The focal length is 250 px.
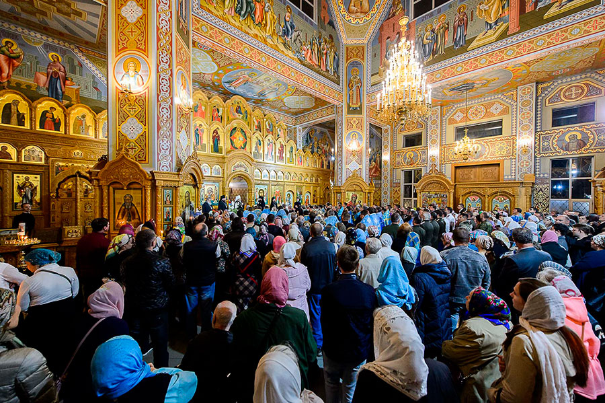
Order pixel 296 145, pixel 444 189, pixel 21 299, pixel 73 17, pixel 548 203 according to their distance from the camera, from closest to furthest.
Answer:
pixel 21 299 → pixel 73 17 → pixel 548 203 → pixel 444 189 → pixel 296 145

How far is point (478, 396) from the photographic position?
147 centimetres

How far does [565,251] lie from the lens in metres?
3.92

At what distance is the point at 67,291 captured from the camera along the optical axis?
2248 mm

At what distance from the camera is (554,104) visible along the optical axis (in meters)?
12.2

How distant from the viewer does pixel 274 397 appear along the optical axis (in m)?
1.02

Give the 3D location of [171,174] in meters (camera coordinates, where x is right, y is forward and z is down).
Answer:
(-3.35, 6.37, -0.69)

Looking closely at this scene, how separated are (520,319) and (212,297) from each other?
3.35 meters

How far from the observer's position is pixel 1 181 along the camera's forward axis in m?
8.64

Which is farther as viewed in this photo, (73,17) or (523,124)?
(523,124)

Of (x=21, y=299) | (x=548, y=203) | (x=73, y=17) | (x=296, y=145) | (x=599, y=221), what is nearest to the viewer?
(x=21, y=299)

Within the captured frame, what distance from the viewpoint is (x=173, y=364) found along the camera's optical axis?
2.98 metres

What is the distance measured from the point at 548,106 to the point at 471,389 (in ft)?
54.7

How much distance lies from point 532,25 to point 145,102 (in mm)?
14327

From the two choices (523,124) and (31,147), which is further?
(523,124)

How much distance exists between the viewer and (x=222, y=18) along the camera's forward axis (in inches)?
368

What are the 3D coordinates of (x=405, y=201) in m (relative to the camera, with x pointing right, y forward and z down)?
(7.16, 17.38, 0.00)

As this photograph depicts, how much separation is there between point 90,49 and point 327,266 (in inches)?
539

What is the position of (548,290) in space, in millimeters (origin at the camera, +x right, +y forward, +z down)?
(1311, 1326, 473)

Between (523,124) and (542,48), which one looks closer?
(542,48)

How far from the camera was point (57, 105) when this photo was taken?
9.70 meters

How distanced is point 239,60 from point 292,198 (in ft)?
33.2

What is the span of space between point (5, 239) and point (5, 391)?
680 cm
